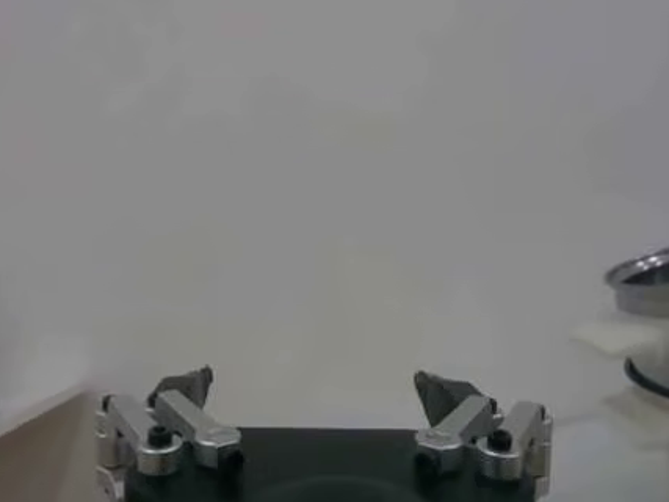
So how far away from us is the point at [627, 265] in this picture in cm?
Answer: Somewhere near 46.8cm.
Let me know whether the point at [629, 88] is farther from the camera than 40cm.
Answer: yep
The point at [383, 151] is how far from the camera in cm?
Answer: Maybe 71.5cm.
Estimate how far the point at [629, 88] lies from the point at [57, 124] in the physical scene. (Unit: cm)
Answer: They're about 80.0cm apart.
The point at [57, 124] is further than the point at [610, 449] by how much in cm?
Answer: Close to 16.5cm.
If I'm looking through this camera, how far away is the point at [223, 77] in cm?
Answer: Close to 72.8cm.
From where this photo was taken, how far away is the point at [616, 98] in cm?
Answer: 70.1cm from the camera.
